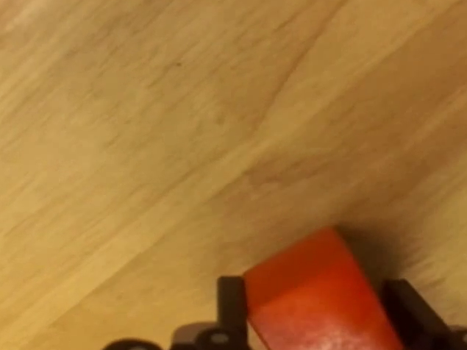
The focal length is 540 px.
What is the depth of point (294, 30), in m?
0.157
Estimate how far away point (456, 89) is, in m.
0.154
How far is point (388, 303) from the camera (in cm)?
16.1
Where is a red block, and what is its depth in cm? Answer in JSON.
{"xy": [319, 318], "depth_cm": 14.8}
